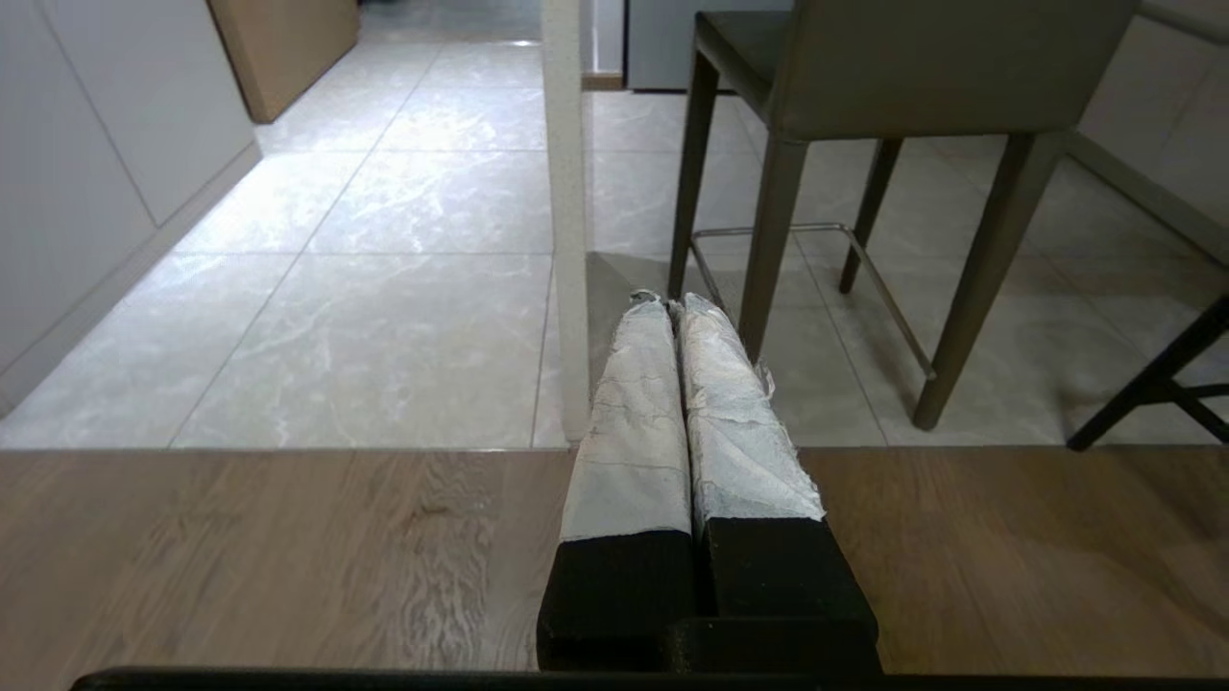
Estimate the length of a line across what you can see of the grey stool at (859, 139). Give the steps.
Real size ≈ 53.7 cm
Opposite edges: (693, 60), (1028, 221)
Size in pixels = √((1028 − 693)² + (221 − 60)²) = 372 px
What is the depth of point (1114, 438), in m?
1.045
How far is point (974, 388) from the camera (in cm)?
112.4
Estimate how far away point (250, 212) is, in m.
1.555
